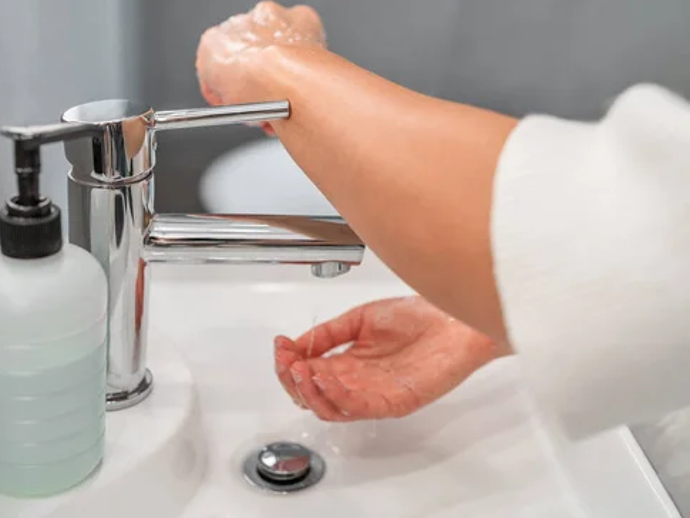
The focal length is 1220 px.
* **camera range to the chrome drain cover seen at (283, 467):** 0.830 metres
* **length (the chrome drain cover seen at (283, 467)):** 0.057 metres
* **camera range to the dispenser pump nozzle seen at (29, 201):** 0.636 metres
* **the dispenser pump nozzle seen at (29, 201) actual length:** 0.070 metres
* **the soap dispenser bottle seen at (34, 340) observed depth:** 0.665 metres
